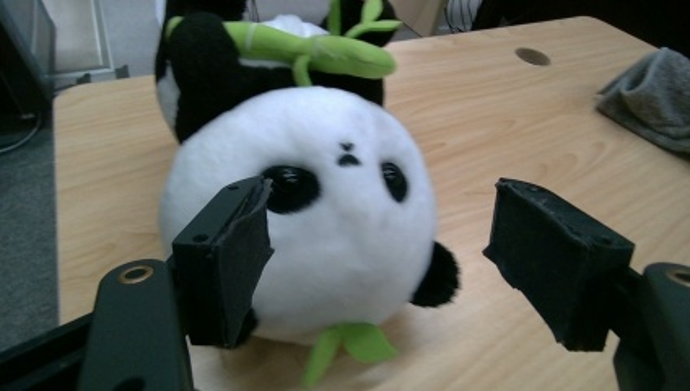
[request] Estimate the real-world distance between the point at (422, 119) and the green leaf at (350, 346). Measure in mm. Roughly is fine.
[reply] 249 mm.
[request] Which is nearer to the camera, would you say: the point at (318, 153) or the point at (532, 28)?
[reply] The point at (318, 153).
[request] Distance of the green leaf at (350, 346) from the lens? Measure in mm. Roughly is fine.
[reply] 161 mm.
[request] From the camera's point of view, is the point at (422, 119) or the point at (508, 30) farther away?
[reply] The point at (508, 30).
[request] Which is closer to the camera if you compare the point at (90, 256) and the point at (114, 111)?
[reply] The point at (90, 256).
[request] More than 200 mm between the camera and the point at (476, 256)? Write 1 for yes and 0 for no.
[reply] 1
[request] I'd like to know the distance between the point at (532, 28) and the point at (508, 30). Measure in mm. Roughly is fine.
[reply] 51 mm.
